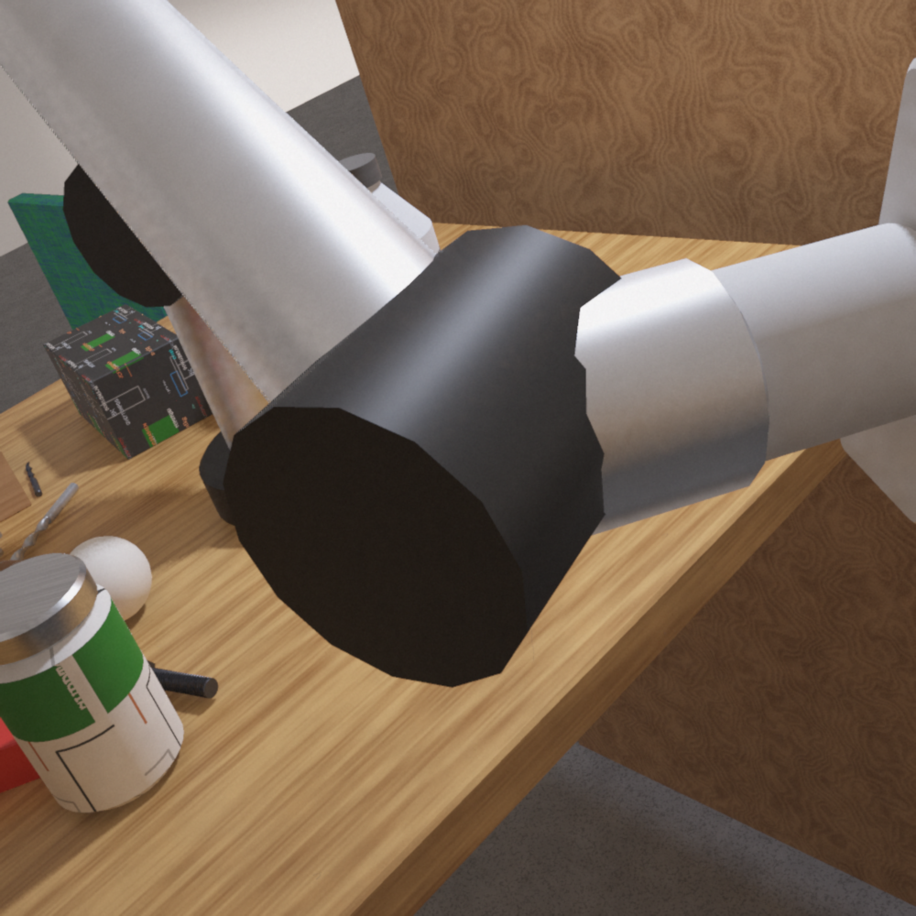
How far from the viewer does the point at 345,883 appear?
1.396 feet

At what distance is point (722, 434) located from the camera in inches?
10.83

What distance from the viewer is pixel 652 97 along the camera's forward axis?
909 millimetres

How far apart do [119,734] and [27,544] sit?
11.18 inches

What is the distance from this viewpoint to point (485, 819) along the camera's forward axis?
458 mm

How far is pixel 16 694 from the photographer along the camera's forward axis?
456 millimetres

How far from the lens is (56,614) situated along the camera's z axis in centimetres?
45.2

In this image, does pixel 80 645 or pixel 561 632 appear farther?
pixel 561 632

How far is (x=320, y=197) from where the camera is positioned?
0.311 m

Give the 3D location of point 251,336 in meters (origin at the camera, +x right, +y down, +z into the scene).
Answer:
(-0.055, -0.032, 0.303)

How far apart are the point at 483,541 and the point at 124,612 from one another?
415 mm

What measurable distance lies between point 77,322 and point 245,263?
194.5cm

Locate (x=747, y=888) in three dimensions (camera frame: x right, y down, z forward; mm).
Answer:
(342, 508, 1347)

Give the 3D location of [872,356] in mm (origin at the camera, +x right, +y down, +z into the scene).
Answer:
(104, -25, 286)

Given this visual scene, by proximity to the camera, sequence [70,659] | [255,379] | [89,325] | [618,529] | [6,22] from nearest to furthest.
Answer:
[255,379] < [6,22] < [70,659] < [618,529] < [89,325]

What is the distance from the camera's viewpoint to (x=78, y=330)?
2.847ft

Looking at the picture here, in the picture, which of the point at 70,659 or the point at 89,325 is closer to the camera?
the point at 70,659

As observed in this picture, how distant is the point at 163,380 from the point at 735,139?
18.39 inches

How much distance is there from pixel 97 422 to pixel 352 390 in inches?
25.05

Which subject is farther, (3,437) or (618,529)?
(3,437)

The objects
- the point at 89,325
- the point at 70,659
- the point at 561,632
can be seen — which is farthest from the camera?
the point at 89,325

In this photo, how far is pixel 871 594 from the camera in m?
1.046
